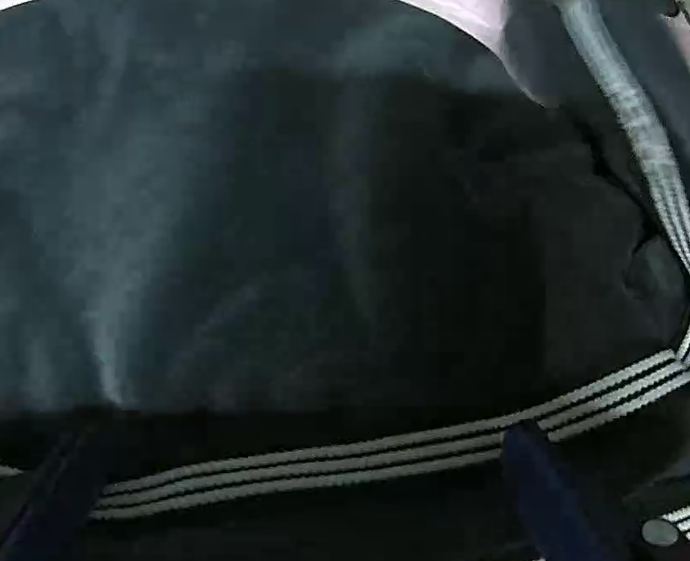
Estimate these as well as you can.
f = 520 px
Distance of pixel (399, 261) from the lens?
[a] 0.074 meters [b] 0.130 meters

[b] 0.130 meters

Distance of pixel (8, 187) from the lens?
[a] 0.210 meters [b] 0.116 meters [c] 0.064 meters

[b] 0.116 meters

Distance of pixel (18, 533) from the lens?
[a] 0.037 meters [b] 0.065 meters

[b] 0.065 meters

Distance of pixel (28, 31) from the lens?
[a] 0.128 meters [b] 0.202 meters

[a] 0.128 meters

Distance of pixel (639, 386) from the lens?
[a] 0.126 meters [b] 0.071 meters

[a] 0.126 meters

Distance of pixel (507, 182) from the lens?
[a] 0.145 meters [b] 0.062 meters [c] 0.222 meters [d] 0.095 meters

[a] 0.145 meters

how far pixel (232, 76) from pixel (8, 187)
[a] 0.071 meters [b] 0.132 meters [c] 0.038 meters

[a] 0.071 meters

